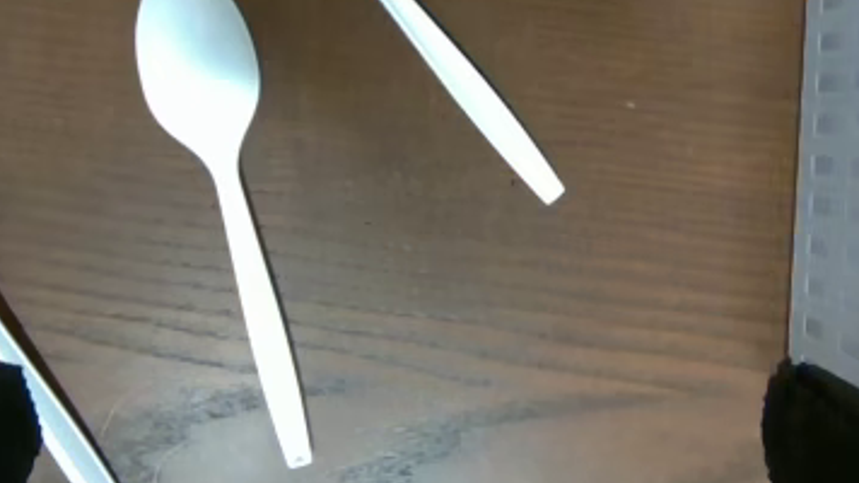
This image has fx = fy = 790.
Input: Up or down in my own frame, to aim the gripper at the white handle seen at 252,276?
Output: down
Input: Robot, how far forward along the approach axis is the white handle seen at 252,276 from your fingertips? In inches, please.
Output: 5.4 inches
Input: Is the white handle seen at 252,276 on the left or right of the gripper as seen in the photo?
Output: left
